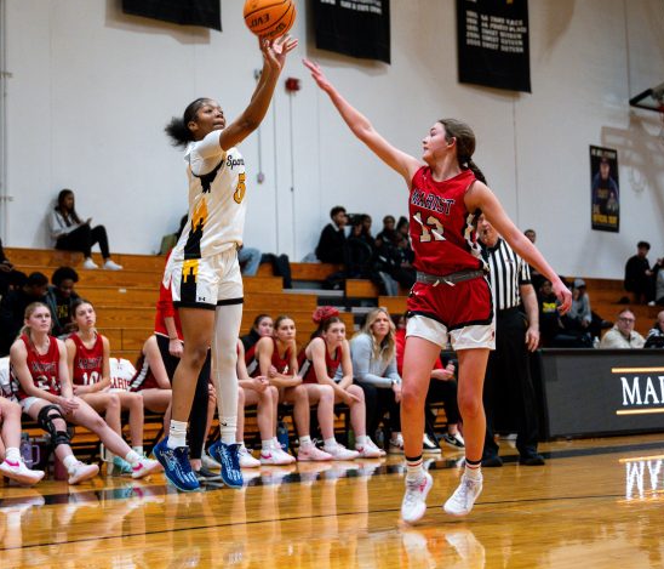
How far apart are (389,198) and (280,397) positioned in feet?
27.5

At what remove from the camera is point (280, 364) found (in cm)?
852

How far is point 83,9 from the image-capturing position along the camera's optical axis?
43.5 ft

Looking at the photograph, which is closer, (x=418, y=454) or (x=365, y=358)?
(x=418, y=454)

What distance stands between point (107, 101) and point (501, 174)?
707 centimetres

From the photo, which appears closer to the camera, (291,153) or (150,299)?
(150,299)

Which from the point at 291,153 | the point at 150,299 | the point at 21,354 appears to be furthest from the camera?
the point at 291,153

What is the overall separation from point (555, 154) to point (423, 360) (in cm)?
1496

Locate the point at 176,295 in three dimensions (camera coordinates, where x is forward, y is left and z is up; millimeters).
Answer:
(4976, 730, -51)

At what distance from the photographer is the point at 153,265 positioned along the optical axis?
43.5 feet

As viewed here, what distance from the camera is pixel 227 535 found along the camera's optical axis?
12.6 ft

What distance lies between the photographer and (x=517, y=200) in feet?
58.7

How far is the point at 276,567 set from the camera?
315 cm

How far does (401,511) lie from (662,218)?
56.6 feet

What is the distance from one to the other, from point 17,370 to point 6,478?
0.80 m

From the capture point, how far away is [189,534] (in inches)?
153

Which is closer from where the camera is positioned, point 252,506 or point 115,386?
point 252,506

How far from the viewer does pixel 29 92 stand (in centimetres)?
1290

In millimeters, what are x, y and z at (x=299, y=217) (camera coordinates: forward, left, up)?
(15342, 465, 966)

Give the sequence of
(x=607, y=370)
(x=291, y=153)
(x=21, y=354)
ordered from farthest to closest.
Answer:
(x=291, y=153), (x=607, y=370), (x=21, y=354)

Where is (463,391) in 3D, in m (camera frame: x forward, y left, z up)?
(4.31, -0.54, -0.43)

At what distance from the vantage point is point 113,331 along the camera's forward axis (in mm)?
10552

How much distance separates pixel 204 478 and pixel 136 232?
320 inches
